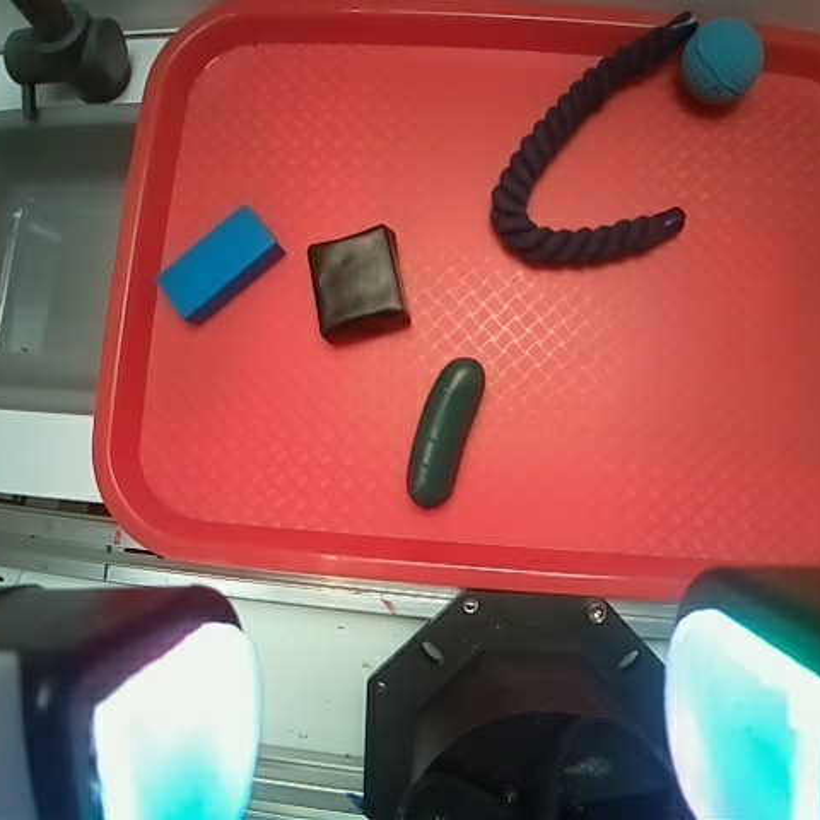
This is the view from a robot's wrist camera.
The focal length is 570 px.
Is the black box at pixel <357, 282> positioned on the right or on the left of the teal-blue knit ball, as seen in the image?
left
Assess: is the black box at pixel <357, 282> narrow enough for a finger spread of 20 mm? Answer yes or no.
no
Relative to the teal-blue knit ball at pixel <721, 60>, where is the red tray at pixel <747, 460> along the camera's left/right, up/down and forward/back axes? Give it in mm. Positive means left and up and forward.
(-13, -203, 11)
